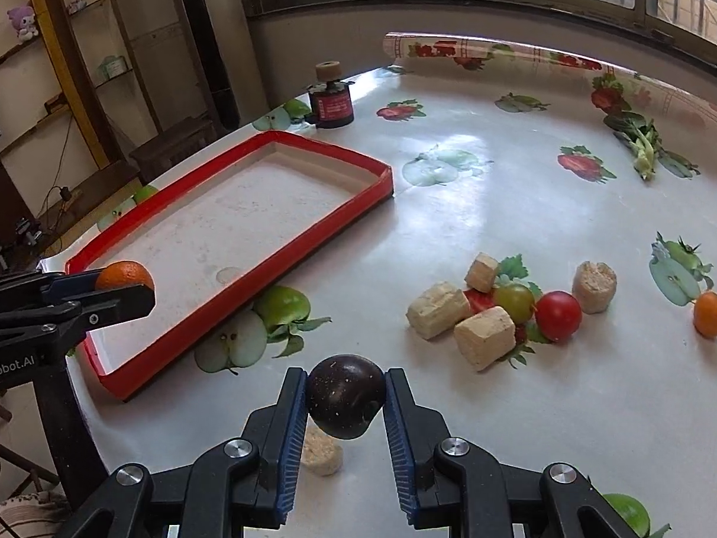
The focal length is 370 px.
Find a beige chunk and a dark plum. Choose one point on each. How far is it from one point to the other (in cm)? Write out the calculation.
Beige chunk: at (322, 450), depth: about 16.4 cm
Dark plum: at (346, 396), depth: about 10.9 cm
Offset across the image: about 4.7 cm
Depth offset = 16.4 - 10.9 = 5.5 cm
Total distance = sqrt(offset across the image^2 + depth offset^2) = sqrt(4.7^2 + 5.5^2) = 7.2 cm
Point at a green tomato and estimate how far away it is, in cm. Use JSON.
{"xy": [515, 302], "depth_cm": 21.2}
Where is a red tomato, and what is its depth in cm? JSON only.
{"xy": [558, 314], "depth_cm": 19.6}
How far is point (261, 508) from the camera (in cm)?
6.1
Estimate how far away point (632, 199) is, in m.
0.288
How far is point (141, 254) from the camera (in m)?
0.339
